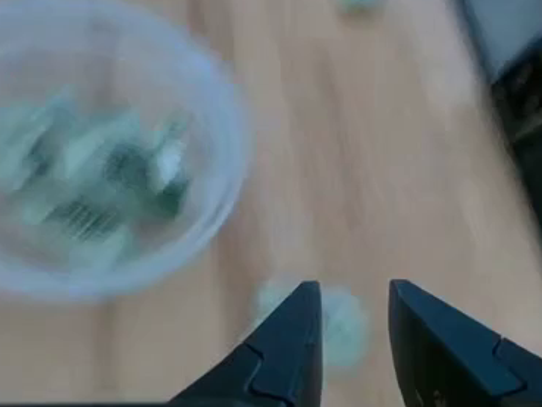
[request] Quick one: fingertip distance to the loose packet at x=334, y=322?
[reply] 0.09 meters
